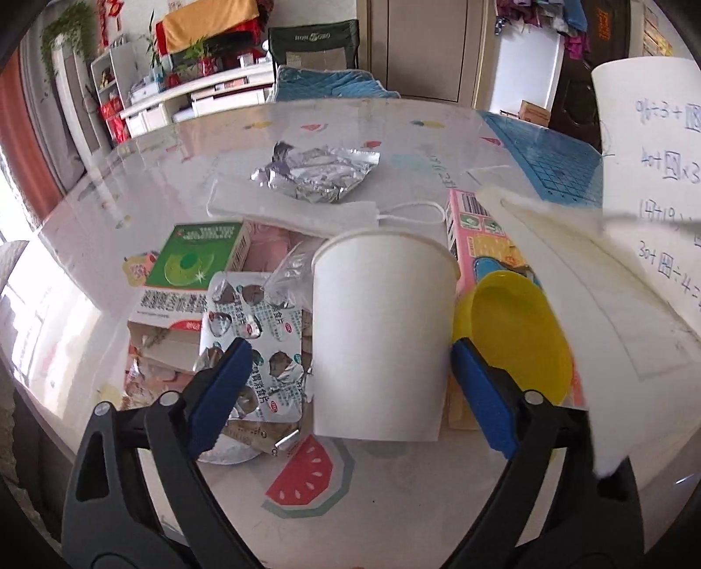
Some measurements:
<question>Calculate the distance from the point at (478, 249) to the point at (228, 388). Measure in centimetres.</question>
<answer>16.9 centimetres or so.</answer>
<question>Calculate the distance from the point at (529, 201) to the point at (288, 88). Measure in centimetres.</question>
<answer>102.6 centimetres or so.</answer>
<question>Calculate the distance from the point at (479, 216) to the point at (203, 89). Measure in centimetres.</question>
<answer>208.8 centimetres or so.</answer>
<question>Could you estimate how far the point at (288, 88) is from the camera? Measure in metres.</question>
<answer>Around 0.888 metres.</answer>
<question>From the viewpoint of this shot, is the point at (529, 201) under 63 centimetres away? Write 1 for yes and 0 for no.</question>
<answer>1</answer>
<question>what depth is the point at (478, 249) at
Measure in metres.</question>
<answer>It's roughly 0.173 metres from the lens.</answer>
